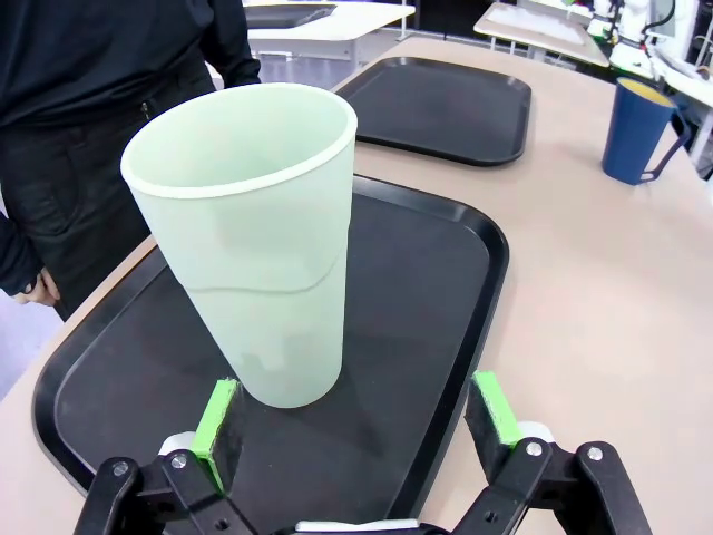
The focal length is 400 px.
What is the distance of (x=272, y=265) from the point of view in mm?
134

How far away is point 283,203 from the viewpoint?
11.6 centimetres

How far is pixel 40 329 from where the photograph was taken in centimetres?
131.9

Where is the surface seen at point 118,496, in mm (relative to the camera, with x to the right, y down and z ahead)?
(-56, 52, 73)

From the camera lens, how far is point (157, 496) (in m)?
0.083

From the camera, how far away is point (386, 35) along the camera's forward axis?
4.129m

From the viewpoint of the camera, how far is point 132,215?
434 mm

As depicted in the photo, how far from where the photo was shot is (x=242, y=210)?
0.366ft

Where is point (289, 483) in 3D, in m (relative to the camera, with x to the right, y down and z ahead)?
(-0.037, 0.113, 0.198)

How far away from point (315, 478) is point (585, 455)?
155 mm

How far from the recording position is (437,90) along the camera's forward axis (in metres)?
0.568

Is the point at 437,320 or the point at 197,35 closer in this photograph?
the point at 437,320

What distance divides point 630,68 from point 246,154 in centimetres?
187.5

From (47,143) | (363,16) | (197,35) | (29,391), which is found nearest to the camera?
(29,391)

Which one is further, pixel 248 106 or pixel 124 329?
pixel 124 329

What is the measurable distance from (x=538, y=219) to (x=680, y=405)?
0.214 meters

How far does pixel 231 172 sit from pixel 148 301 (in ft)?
0.544

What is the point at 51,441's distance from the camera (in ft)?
0.632

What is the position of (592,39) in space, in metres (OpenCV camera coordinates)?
(1.245, -1.244, 1.616)

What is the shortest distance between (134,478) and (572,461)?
0.373 feet

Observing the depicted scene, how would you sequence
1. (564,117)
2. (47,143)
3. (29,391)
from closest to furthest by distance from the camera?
(29,391) → (47,143) → (564,117)

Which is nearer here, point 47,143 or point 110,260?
point 47,143

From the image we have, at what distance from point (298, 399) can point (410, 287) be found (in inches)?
4.76
